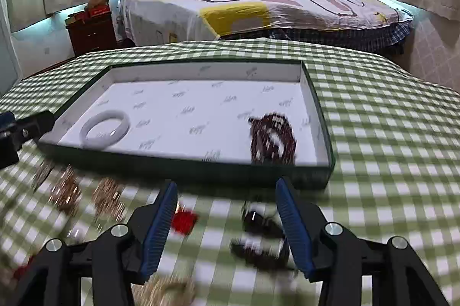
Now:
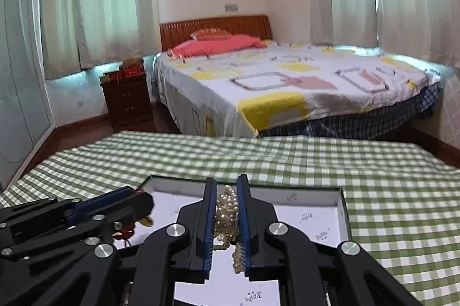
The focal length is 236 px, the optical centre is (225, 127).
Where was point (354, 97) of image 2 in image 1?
[320, 15]
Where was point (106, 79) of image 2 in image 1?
[71, 21]
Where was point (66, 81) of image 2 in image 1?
[31, 30]
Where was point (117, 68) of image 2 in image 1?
[82, 9]
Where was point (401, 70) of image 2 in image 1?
[371, 4]
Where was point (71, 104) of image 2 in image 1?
[37, 53]
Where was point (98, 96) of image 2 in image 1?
[64, 40]
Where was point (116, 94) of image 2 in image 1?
[81, 35]
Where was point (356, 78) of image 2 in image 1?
[322, 2]
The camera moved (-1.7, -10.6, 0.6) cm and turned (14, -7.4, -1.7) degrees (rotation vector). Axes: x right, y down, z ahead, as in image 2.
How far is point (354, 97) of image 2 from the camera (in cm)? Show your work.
Same point in image 1: (320, 15)
Lens distortion: too large to triangulate
Estimated depth ≈ 76.1 cm
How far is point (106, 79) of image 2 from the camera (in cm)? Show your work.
Same point in image 1: (71, 21)
Lens distortion: too large to triangulate
Estimated depth ≈ 200.2 cm
